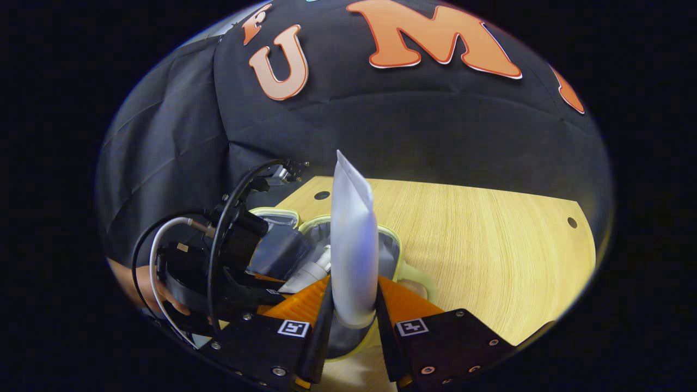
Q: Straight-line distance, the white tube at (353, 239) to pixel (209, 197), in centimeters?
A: Approximately 76.2 centimeters.
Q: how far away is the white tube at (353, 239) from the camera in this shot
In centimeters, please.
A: 9.2 centimeters.
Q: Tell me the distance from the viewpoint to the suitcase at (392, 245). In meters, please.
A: Around 0.273 meters.
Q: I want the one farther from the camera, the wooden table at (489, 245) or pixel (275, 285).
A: That's the wooden table at (489, 245).
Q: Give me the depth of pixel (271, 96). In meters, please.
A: Maybe 0.427 meters.
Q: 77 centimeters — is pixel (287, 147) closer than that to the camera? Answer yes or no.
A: yes
